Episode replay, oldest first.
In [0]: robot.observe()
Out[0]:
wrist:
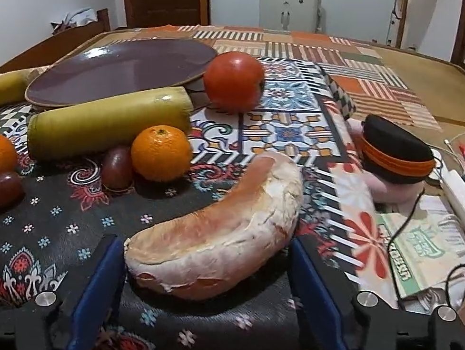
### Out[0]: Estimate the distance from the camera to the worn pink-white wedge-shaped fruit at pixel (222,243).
about 0.100 m

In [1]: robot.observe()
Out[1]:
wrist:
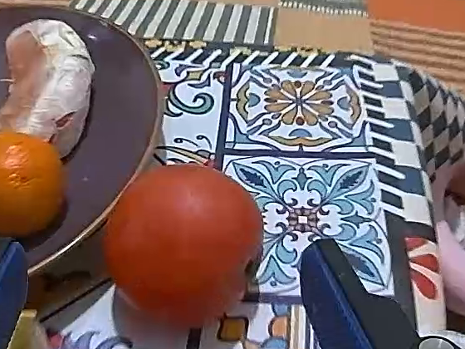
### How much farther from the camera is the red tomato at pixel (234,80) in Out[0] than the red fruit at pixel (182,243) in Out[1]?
0.068 m

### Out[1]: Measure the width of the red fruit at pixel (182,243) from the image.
about 0.044 m

